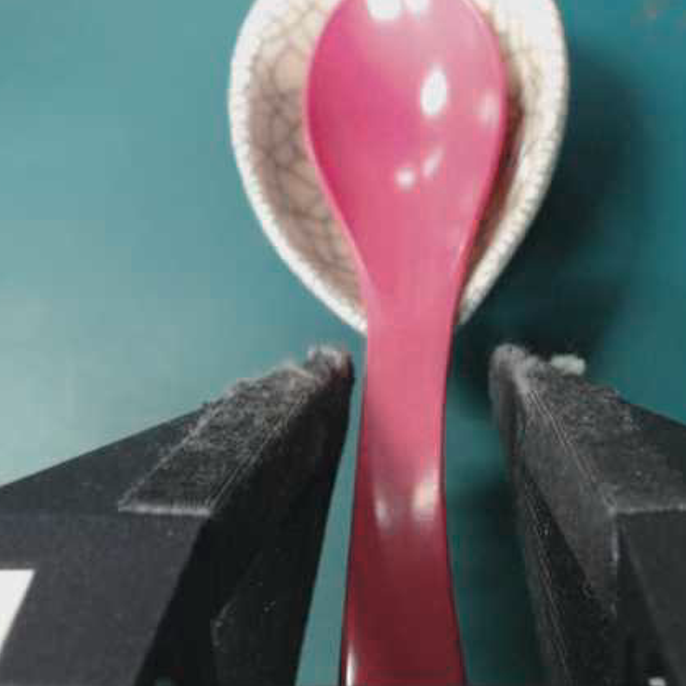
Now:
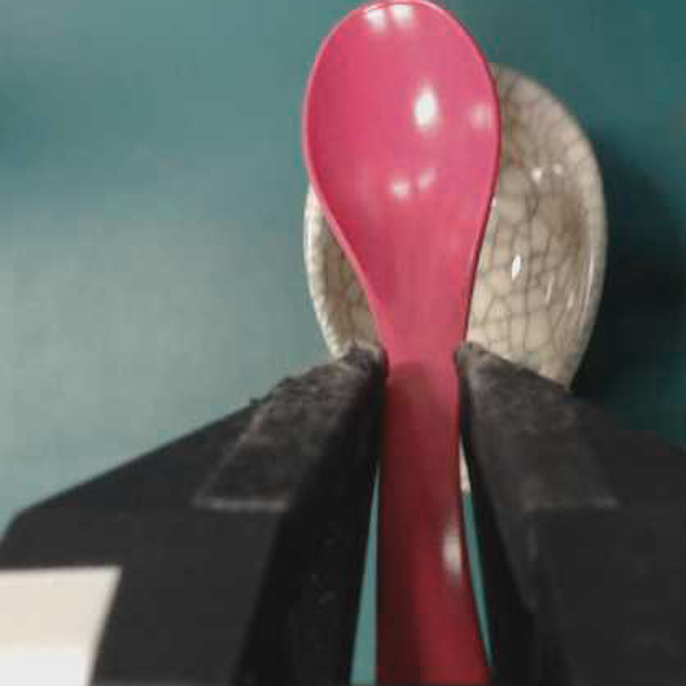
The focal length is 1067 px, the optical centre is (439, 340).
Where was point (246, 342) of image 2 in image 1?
[153, 241]
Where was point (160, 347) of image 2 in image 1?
[52, 248]
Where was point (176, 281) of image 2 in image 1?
[78, 180]
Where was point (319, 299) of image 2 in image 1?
[238, 153]
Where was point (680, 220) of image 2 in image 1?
[643, 111]
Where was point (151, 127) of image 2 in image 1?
[66, 30]
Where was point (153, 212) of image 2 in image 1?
[59, 112]
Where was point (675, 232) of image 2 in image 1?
[638, 122]
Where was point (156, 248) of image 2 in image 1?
[59, 148]
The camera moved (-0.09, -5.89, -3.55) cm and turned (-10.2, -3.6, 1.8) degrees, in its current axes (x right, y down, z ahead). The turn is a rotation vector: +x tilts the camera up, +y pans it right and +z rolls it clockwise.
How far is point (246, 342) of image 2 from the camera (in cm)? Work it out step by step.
In image 1: (153, 241)
Lens distortion: small
With the camera's turn undone = (153, 241) rotated by (10.2, 3.6, -1.8) degrees = (210, 55)
Disparity in y = 55 − 342 = -287 px
Pixels from centre = 55 − 340 = -285 px
Depth = (focal length × move down − pixels from centre × move ahead) / disparity = (1067 × (-5.89) − (-285) × (-3.55)) / (-287) = (-6284.63 − 1011.75) / (-287) = -7296.38 / (-287) = 25.4 cm
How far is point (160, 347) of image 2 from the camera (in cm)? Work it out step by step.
In image 1: (52, 248)
Lens distortion: small
With the camera's turn undone = (52, 248) rotated by (10.2, 3.6, -1.8) degrees = (110, 67)
Disparity in y = 67 − 347 = -280 px
Pixels from centre = 67 − 340 = -273 px
Depth = (focal length × move down − pixels from centre × move ahead) / disparity = (1067 × (-5.89) − (-273) × (-3.55)) / (-280) = (-6284.63 − 969.15) / (-280) = -7253.78 / (-280) = 25.9 cm
